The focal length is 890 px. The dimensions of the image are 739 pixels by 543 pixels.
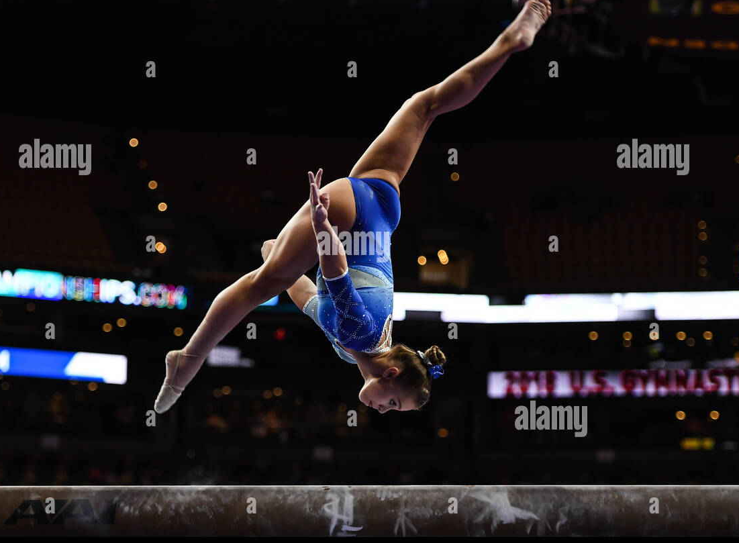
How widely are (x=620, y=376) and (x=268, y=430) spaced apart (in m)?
5.88

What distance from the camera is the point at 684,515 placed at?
3.75 m

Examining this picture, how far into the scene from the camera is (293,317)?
48.4ft

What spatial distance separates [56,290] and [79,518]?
963 centimetres

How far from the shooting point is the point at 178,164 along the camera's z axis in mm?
15816

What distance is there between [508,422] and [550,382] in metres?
1.39

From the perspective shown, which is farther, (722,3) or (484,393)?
(484,393)

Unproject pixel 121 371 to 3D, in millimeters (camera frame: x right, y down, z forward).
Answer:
(-3844, 1553, 13689)

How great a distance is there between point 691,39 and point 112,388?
9.72 meters

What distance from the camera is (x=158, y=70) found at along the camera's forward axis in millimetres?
14362

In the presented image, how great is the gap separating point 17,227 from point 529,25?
37.4ft

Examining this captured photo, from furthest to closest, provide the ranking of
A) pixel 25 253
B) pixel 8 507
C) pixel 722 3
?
1. pixel 25 253
2. pixel 722 3
3. pixel 8 507

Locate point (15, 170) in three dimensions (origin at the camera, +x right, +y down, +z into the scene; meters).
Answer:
(-5.83, -1.65, 14.48)

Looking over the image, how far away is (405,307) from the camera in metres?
14.4

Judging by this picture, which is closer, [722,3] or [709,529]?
[709,529]

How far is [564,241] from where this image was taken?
1596 cm

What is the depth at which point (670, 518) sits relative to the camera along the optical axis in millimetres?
3763

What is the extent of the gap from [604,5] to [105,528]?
621 centimetres

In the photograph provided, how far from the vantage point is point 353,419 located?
798cm

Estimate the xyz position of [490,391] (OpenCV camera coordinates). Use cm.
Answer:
(202, 201, 1483)

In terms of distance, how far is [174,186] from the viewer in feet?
51.3

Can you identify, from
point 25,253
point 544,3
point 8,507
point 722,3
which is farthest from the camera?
point 25,253

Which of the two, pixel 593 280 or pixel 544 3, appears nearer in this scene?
pixel 544 3
